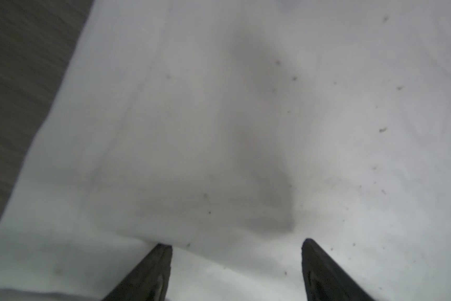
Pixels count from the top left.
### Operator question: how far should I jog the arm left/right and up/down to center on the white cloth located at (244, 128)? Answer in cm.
right 1 cm and up 6 cm

